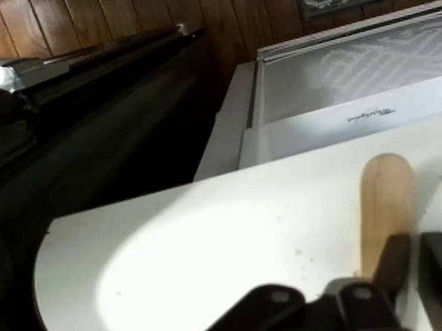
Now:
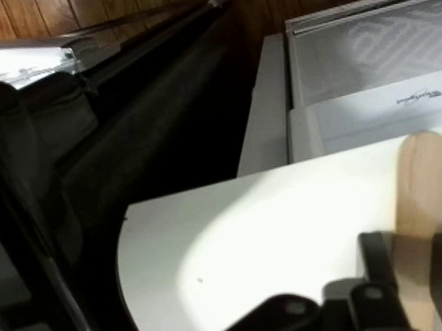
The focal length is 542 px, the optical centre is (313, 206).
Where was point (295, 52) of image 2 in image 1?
[262, 78]
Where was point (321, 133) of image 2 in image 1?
[271, 151]
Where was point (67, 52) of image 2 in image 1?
[9, 71]
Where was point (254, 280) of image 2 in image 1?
[177, 293]
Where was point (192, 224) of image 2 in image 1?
[113, 236]
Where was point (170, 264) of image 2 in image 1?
[89, 277]
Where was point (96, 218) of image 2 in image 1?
[25, 235]
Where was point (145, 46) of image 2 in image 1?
[100, 68]
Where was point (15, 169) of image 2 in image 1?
out of view
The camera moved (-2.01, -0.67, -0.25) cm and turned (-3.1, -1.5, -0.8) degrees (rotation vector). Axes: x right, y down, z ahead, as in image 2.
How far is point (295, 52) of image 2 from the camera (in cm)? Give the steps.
Match in image 1: (262, 78)
Lens distortion: small
Corrected for the turn = (262, 78) rotated by (3.1, 1.5, 0.8) degrees = (278, 46)
Disparity in x = 278 - 295 = -17 px
Pixels from centre = 278 - 313 = -35 px
Depth = (focal length · move right - pixels from centre · move ahead) / disparity = (542 · (-2.01) - (-35) · (-0.25)) / (-17) = (-1089.42 - 8.75) / (-17) = -1098.17 / (-17) = 64.6 cm
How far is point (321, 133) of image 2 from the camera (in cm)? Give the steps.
Match in image 1: (271, 151)
Lens distortion: small
Corrected for the turn = (271, 151) rotated by (3.1, 1.5, 0.8) degrees = (286, 121)
Disparity in x = 286 - 321 = -35 px
Pixels from centre = 286 - 313 = -27 px
Depth = (focal length · move right - pixels from centre · move ahead) / disparity = (542 · (-2.01) - (-27) · (-0.25)) / (-35) = (-1089.42 - 6.75) / (-35) = -1096.17 / (-35) = 31.3 cm
